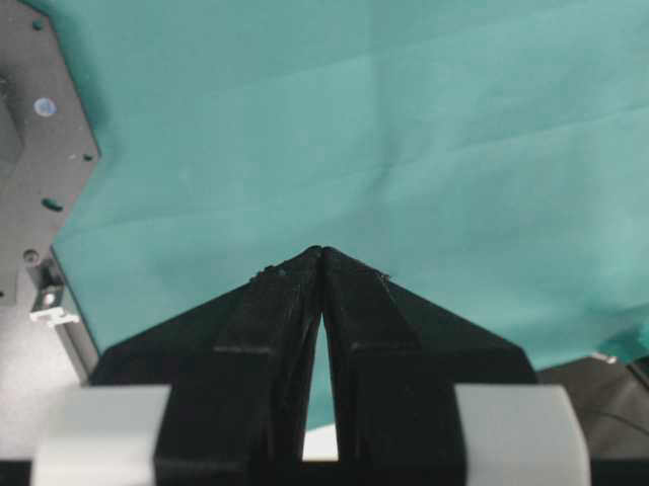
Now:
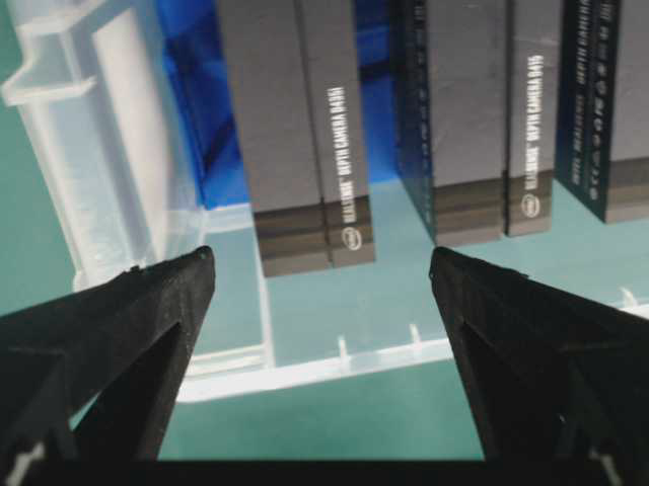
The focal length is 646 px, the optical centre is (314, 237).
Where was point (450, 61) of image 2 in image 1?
out of view
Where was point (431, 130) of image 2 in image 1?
out of view
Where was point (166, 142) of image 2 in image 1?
out of view
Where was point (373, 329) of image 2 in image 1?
out of view
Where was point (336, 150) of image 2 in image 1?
out of view
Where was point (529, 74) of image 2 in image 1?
out of view
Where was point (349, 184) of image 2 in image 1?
out of view
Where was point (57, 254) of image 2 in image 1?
out of view
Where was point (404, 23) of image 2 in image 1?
out of view
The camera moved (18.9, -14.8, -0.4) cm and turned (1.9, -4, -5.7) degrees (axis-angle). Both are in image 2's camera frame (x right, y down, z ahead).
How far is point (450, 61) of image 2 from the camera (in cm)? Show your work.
In image 1: out of view, so can't triangulate
Depth ~ 25.4 cm
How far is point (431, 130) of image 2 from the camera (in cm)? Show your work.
In image 1: out of view, so can't triangulate
Depth ~ 26.6 cm
